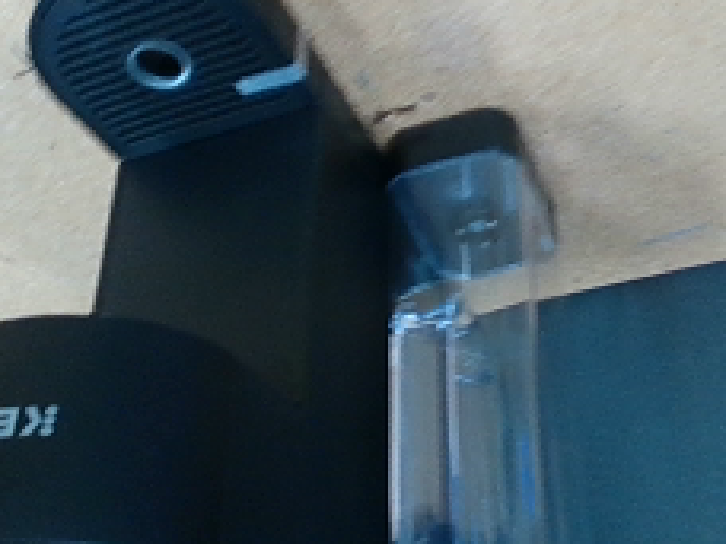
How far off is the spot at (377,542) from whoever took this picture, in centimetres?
The camera is 42.7 centimeters from the spot at (377,542).
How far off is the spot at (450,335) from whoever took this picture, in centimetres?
The camera is 41.9 centimeters from the spot at (450,335).
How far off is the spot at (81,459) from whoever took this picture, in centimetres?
The camera is 30.4 centimeters from the spot at (81,459).
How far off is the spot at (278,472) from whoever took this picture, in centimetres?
The camera is 36.5 centimeters from the spot at (278,472).
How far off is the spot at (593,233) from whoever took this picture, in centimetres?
The camera is 62.7 centimeters from the spot at (593,233).
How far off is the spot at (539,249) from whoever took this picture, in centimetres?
The camera is 56.0 centimeters from the spot at (539,249).
